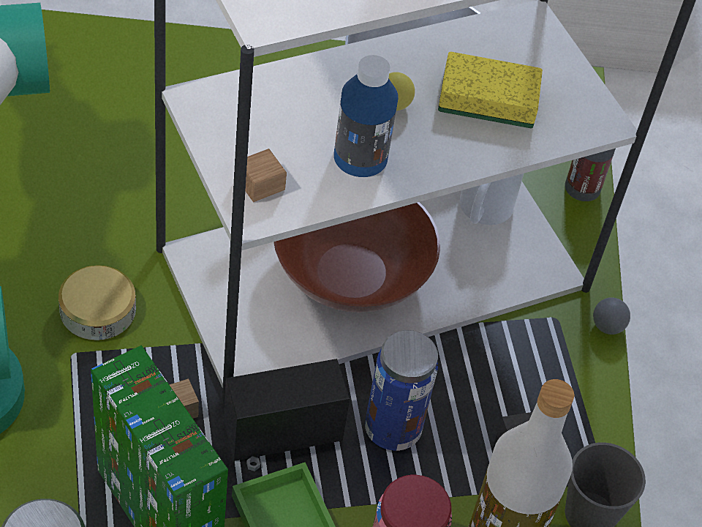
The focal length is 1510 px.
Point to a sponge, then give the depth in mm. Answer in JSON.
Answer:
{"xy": [491, 90], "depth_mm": 1566}

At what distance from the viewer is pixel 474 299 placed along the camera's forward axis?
1.757 m

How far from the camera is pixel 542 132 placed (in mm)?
1575

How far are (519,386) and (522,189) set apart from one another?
0.943 feet

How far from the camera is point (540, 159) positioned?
5.087ft

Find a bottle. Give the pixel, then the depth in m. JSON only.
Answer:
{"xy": [529, 466], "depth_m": 1.387}

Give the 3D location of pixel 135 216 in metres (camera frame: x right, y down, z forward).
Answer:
(-0.257, -0.056, 1.800)

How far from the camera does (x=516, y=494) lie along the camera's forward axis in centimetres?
140.7

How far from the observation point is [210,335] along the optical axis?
1690mm

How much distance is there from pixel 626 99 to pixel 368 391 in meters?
1.386

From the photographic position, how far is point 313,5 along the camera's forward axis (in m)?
1.281

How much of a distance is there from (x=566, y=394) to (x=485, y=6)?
5.870ft

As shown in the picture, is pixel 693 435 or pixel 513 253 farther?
pixel 693 435

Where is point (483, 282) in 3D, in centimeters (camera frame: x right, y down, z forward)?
(15.6, 2.2, 177.5)

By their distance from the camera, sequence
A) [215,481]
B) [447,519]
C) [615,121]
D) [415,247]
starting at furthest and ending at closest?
1. [415,247]
2. [615,121]
3. [447,519]
4. [215,481]

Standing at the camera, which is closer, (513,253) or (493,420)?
(493,420)

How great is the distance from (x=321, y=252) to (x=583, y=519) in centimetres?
44.5

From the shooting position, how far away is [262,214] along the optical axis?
1470mm

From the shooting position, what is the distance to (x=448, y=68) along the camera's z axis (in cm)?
158.0
